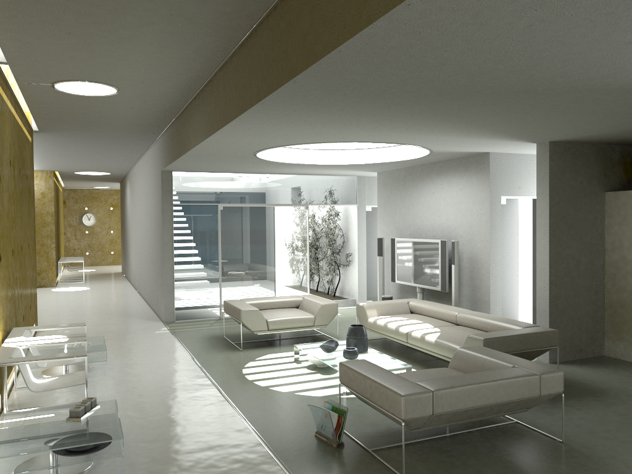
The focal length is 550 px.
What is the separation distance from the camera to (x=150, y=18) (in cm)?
411

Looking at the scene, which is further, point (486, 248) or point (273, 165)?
point (273, 165)

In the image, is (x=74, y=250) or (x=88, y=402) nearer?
(x=88, y=402)

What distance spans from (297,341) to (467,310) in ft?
8.20

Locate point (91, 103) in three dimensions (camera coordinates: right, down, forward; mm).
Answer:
(-2859, -1703, 6974)

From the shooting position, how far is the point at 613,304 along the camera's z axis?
691cm

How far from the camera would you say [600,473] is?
3779 mm

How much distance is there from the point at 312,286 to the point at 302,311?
537cm

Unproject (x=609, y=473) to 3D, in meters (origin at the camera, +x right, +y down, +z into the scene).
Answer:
(2.02, 1.63, 3.77)

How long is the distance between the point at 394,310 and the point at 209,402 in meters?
3.39

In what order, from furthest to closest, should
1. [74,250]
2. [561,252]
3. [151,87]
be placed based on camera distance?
[74,250] → [561,252] → [151,87]

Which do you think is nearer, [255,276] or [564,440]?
[564,440]

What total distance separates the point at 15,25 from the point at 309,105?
2355mm

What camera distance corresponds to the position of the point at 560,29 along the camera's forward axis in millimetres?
2731

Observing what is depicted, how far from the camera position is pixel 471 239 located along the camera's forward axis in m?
7.95

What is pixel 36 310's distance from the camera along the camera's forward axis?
8944 millimetres

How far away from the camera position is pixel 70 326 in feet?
19.4

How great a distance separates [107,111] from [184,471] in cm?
530

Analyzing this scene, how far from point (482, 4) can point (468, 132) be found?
141 inches

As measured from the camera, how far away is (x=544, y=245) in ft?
22.0

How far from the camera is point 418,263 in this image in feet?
29.0

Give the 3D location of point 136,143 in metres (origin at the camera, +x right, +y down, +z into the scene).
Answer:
(-3.44, -1.79, 10.45)

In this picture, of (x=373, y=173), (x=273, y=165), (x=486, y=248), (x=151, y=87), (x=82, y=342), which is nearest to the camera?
(x=82, y=342)
